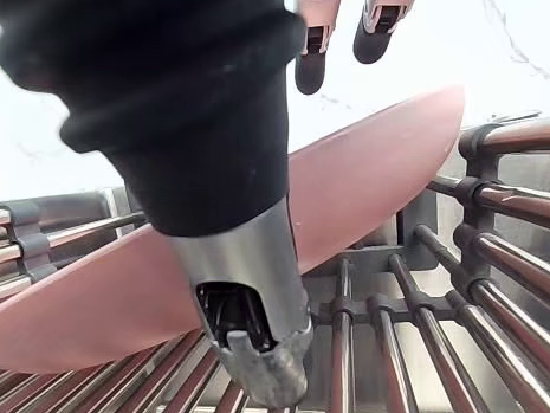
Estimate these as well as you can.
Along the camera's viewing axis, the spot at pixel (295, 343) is 7cm out.
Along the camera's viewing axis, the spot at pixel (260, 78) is 5cm out.
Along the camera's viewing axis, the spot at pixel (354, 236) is 12cm out.
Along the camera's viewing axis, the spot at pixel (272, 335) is 6cm out.
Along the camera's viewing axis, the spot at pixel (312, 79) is 21cm out.
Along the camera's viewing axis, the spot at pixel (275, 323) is 6cm out.
